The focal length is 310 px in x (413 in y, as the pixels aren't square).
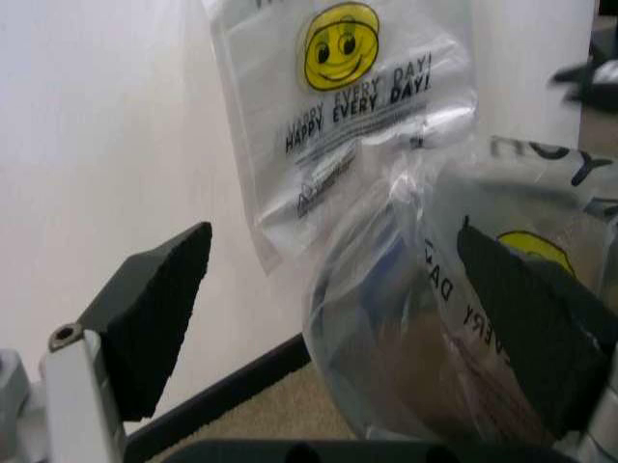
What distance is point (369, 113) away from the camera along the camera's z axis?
0.429 meters

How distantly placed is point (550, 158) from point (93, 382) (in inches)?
11.48

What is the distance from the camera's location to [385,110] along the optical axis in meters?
0.425

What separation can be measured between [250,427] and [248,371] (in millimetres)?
66

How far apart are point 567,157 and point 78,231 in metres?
0.503

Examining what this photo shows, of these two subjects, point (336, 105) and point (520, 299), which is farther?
point (336, 105)

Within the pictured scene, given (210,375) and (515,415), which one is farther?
(210,375)

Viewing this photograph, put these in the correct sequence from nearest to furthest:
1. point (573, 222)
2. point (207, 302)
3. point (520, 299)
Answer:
point (520, 299)
point (573, 222)
point (207, 302)

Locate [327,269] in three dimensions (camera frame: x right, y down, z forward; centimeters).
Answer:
(1.6, 2.2, 24.6)

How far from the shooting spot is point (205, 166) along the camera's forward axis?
1.355 ft

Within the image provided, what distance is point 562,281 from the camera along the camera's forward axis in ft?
0.274

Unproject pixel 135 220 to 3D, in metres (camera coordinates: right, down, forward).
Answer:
(-0.223, -0.012, 0.402)

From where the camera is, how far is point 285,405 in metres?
0.516

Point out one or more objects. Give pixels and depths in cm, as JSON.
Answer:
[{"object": "draped bag", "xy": [435, 318], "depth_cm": 30.2}, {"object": "hanging garbage bag", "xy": [348, 106], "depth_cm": 42.9}]

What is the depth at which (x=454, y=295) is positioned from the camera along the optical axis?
29.2cm

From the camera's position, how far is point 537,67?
0.550 m

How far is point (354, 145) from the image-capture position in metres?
0.443

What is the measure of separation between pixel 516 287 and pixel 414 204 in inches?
7.26
